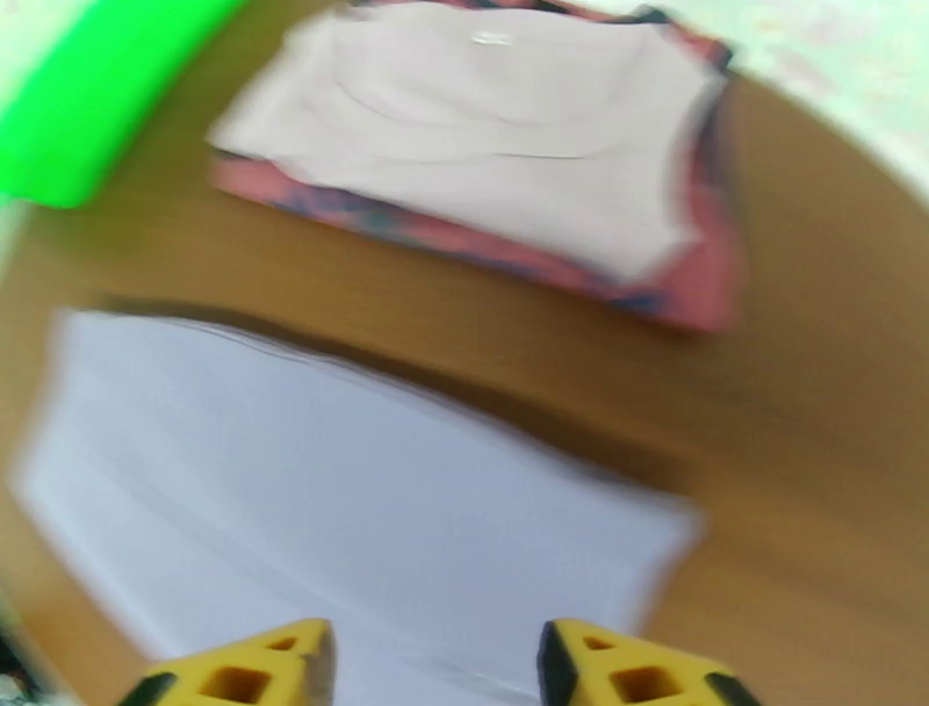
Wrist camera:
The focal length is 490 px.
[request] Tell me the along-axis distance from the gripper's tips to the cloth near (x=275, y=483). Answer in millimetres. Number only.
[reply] 141
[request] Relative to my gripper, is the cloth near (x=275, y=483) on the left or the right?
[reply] left
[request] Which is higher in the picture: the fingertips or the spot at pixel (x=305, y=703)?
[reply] the fingertips
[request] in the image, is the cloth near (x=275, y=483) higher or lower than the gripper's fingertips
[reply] higher
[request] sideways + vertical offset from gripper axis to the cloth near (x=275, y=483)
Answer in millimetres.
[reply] 98 to the left and 79 down
